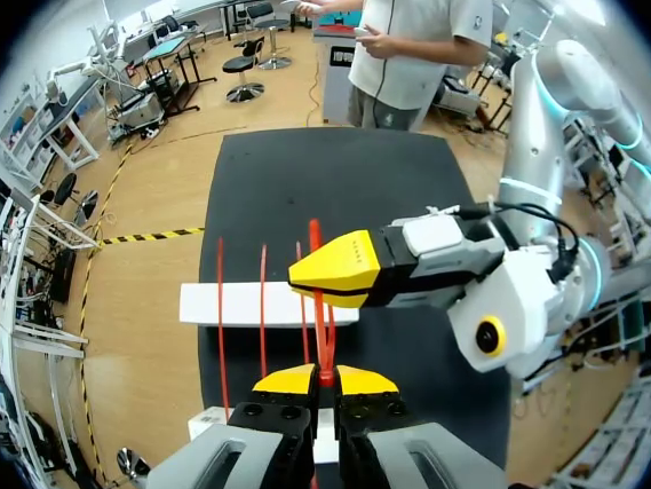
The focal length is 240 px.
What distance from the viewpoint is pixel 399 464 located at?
0.122ft

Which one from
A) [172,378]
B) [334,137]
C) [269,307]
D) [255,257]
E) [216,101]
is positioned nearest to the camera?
[269,307]

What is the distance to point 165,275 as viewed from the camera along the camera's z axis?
47.74 inches

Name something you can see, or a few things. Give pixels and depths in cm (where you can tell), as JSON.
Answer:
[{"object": "white block", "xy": [270, 304], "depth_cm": 33.6}, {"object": "red tape strand", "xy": [320, 323]}]

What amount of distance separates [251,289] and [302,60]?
116.94 inches

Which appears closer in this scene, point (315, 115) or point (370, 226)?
point (370, 226)

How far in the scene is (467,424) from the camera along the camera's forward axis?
35.0 cm

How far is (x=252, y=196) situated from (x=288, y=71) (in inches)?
93.88

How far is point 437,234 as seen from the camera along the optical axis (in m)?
0.121

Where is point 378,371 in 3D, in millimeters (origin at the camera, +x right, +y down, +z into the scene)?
(98, 236, 402)

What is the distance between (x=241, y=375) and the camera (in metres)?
0.385

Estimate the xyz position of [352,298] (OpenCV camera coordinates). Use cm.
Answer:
(1.7, 3.2, 14.3)

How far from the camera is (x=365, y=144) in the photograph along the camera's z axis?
622 mm

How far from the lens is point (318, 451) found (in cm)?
25.0

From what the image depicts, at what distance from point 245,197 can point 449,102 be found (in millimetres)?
2234

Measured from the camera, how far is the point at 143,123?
1624 mm

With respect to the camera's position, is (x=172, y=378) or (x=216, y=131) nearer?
(x=172, y=378)

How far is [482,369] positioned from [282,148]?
62.4 cm
